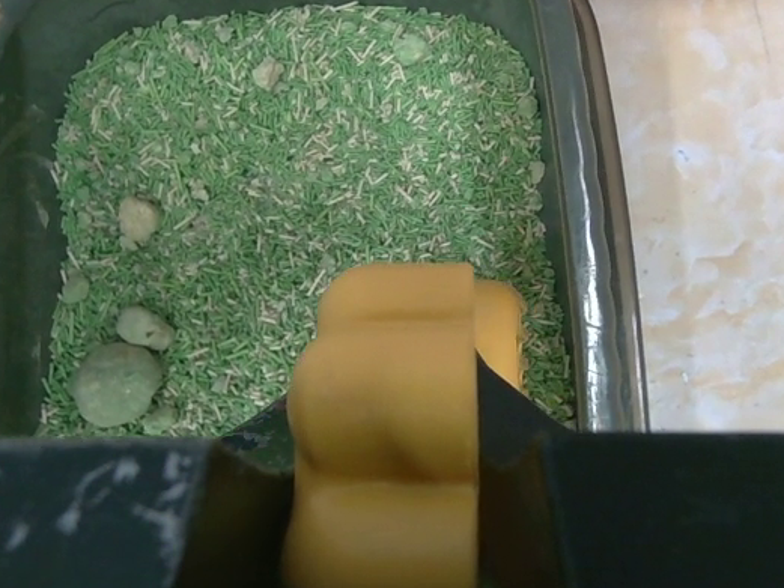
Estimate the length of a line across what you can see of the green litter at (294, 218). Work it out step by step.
Physical span ≈ 22.3 cm
Endpoints: (62, 226), (543, 210)
Span in the image = √((543 - 62)² + (226 - 210)²) = 481 px
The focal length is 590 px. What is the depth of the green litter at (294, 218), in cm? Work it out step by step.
Depth = focal length × physical span / span in the image = 590 × 22.3 / 481 = 27.4 cm
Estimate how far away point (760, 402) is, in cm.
27.9
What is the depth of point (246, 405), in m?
0.251
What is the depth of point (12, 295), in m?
0.246
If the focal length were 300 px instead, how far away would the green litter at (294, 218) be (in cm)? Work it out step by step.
Depth = focal length × physical span / span in the image = 300 × 22.3 / 481 = 13.9 cm
